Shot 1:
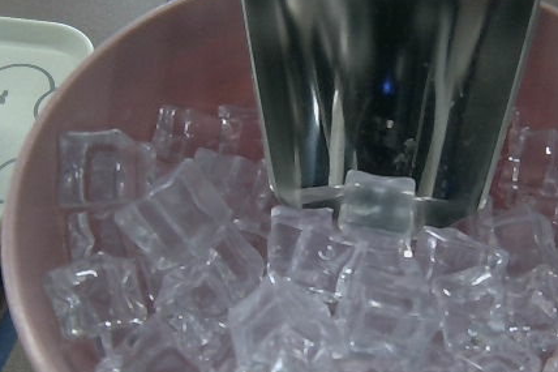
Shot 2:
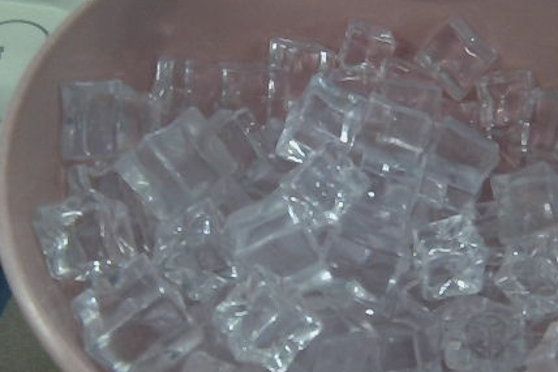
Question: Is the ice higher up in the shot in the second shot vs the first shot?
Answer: yes

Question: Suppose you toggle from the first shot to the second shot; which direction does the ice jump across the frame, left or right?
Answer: right

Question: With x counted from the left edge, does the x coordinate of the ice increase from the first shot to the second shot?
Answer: yes

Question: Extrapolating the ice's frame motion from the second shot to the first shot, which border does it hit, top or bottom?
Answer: bottom

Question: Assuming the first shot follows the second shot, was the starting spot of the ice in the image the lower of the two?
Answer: no

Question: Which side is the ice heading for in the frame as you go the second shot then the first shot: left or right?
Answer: left

